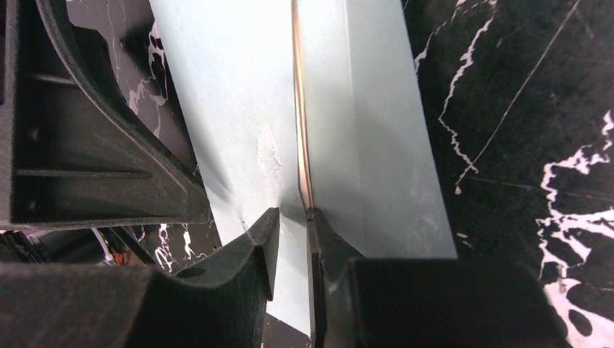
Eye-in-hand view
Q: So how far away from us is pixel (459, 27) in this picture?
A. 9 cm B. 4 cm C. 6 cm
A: A. 9 cm
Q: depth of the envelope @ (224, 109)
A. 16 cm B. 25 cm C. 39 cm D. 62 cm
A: A. 16 cm
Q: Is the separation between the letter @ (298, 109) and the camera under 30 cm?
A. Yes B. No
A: A. Yes
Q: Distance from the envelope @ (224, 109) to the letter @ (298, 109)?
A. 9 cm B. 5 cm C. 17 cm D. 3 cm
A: B. 5 cm
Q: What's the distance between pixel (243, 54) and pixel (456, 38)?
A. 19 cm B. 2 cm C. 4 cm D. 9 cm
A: D. 9 cm
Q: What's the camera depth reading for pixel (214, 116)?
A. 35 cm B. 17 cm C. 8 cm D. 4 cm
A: B. 17 cm
